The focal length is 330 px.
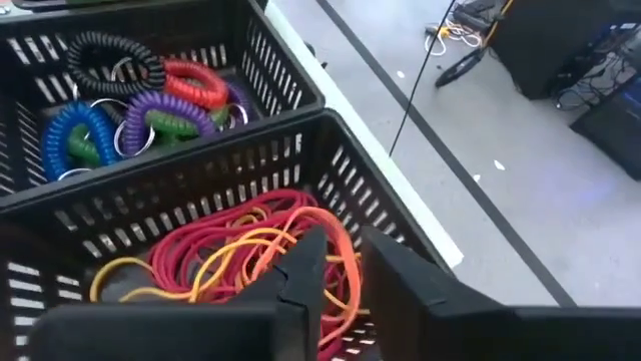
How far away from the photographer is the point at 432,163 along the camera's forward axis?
5.085 ft

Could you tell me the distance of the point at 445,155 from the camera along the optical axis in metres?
1.592

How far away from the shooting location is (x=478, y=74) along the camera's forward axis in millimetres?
1989

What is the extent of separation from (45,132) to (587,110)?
8.053ft

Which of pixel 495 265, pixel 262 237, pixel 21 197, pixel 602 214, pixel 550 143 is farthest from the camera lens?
pixel 550 143

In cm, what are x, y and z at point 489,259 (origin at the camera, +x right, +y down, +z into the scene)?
(71.6, 31.6, 134.3)

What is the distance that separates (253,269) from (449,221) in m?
1.385

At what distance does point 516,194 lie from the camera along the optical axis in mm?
1555

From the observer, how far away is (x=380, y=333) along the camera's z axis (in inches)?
3.37

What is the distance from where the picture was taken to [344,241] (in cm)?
16.8

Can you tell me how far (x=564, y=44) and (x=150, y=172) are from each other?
2.192m

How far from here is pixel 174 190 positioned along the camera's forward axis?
0.155 meters

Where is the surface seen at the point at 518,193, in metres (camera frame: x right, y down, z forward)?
(0.974, 0.047, 1.561)

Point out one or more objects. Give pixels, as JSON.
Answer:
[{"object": "red bands", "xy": [352, 270]}]

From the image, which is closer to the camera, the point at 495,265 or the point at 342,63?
the point at 495,265

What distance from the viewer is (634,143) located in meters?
1.730

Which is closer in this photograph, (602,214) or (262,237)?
(262,237)

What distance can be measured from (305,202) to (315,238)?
4.11 inches
